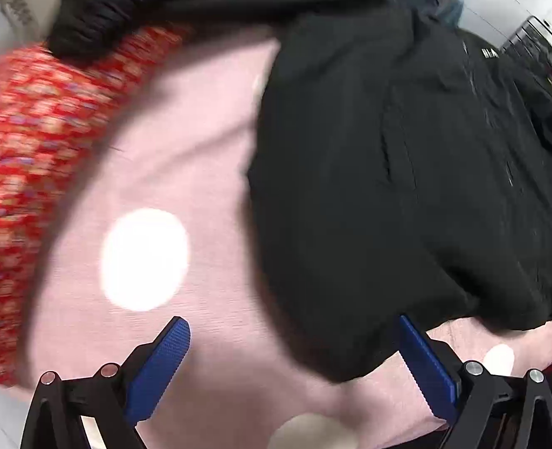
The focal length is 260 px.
- Is the spot at [306, 391] nearer to the point the photo was taken from than the spot at [207, 57]?
- Yes
- I want the one farther from the camera, the spot at [95, 244] or the spot at [257, 77].
- Probably the spot at [257, 77].
- Can you tell how far the spot at [263, 308] is from the camera, in m?
- I'd say 0.166 m.
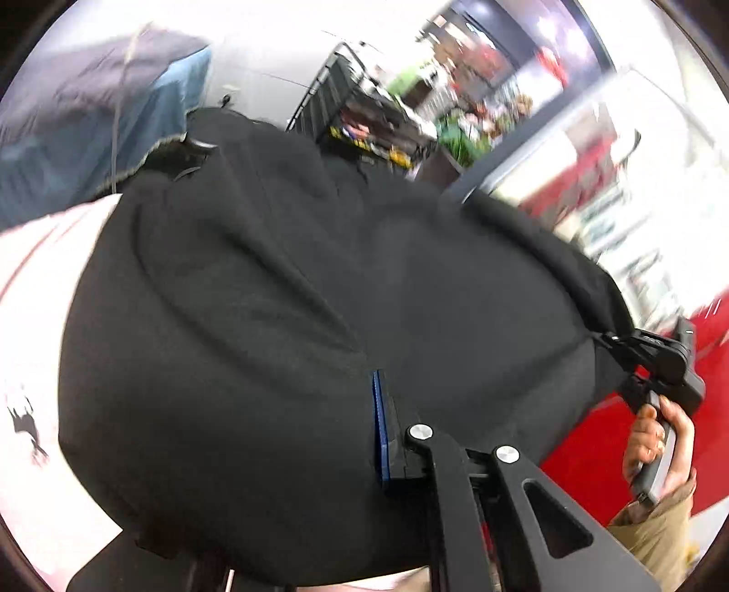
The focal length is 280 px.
- Is the spot at [402, 157] nearer to the point the photo was taken from than the spot at [504, 147]?
- Yes
- I want the one farther from the camera, the spot at [509, 142] or the spot at [406, 455].
- Probably the spot at [509, 142].
- Can you tell how far the spot at [305, 120] is from the camera, in m?
- I'd say 0.950 m.
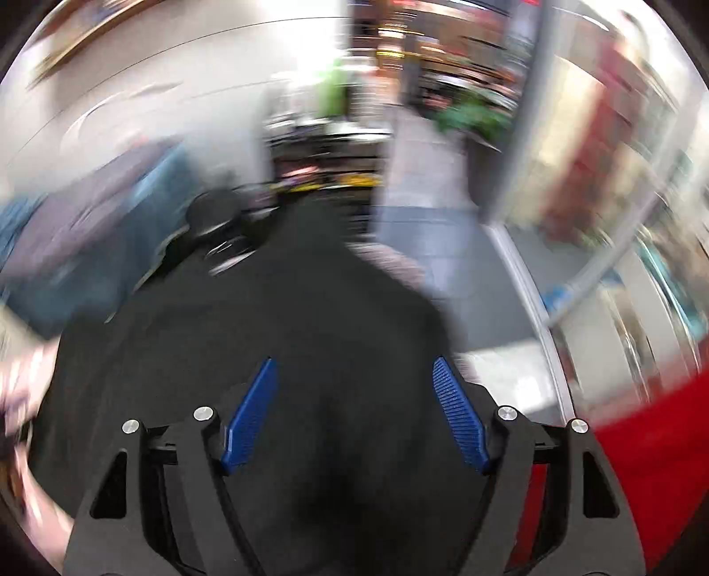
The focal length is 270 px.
- Is the spot at [279, 173] nearer to the point the photo was taken from than the spot at [473, 419]?
- No
- I want the one farther from the camera, the spot at [163, 204] or the spot at [543, 433].
- Probably the spot at [163, 204].
- Can you tell how far the spot at [476, 408] is from the camera, in m?
- I'd say 0.079 m.
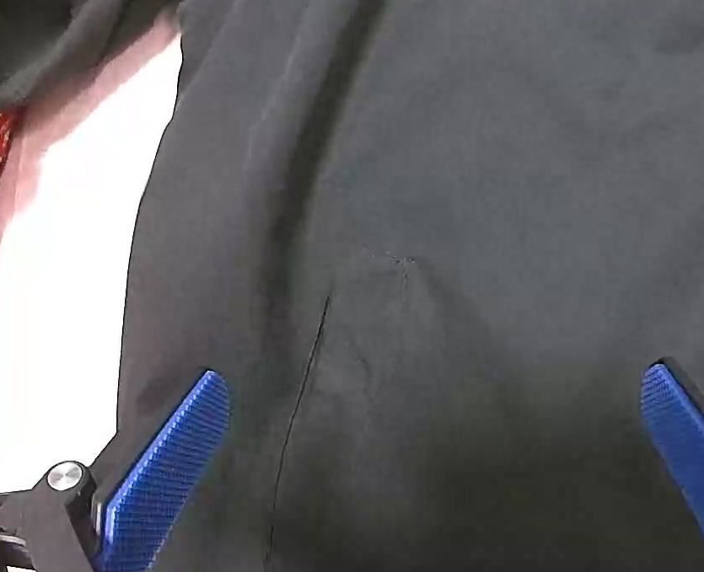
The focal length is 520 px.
- Is the spot at [74, 275] nearer to the point the photo was taken from than the spot at [562, 404]?
- No
- Can you tell how far the spot at [680, 200] is from the camera, in m?
- I'd say 0.159 m.
